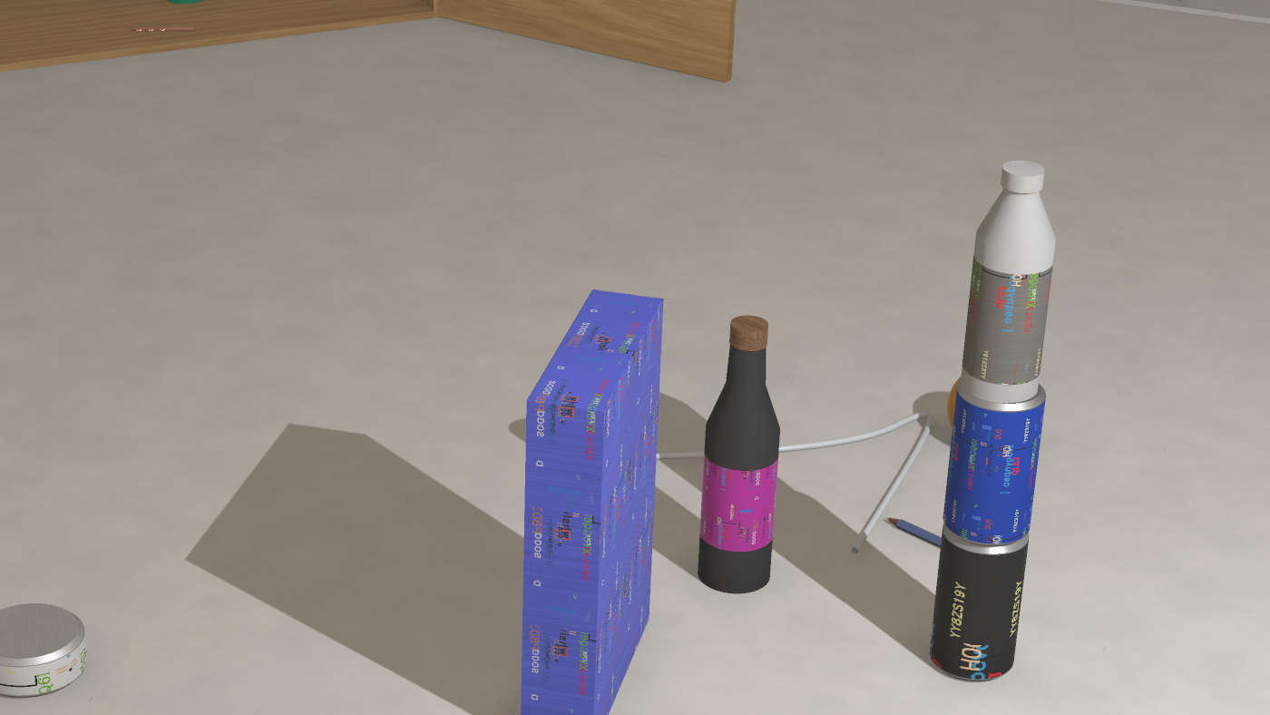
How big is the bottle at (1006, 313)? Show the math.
Physical size: about 18.1 cm
Edge pixels: (996, 402), (1024, 160)
Apparent size = sqrt((1024 - 996)^2 + (402 - 160)^2) = 244 px
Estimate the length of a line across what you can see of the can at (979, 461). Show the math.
Physical size: about 6.5 cm
Edge pixels: (949, 458), (1036, 467)
Apparent size = sqrt((1036 - 949)^2 + (467 - 458)^2) = 87 px
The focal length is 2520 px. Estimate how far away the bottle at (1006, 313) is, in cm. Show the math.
Depth = focal length * physical size / apparent size = 2520 * 18.1 / 244 = 186.9 cm
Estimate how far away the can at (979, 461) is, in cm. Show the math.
Depth = focal length * physical size / apparent size = 2520 * 6.5 / 87 = 188.3 cm
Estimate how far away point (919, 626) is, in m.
2.026
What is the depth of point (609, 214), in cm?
275.0
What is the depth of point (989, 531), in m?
1.892
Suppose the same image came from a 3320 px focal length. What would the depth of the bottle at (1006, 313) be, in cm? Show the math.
Depth = focal length * physical size / apparent size = 3320 * 18.1 / 244 = 246.3 cm
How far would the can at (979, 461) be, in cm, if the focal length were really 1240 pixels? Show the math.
Depth = focal length * physical size / apparent size = 1240 * 6.5 / 87 = 92.6 cm
